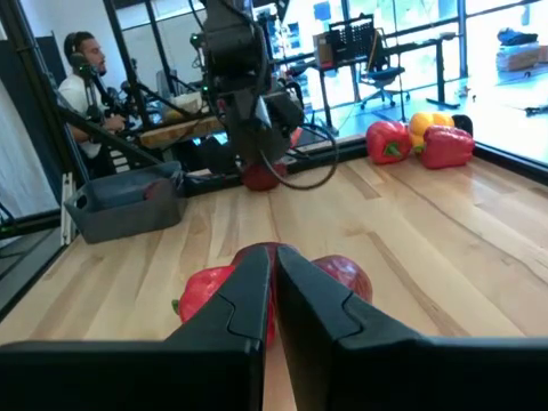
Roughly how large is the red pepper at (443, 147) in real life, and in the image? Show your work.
Physical span ~ 7.6 cm
Endpoints: (425, 147), (474, 147)
Span in pixels = 474 - 425 = 49 px
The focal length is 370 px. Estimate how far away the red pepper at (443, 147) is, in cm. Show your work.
Distance = focal length * physical span / span in pixels = 370 * 7.6 / 49 = 57.4 cm
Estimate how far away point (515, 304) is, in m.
0.31
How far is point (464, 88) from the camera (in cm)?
410.0
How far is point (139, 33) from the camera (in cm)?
332.6
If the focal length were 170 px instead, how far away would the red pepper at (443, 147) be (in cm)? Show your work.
Distance = focal length * physical span / span in pixels = 170 * 7.6 / 49 = 26.4 cm
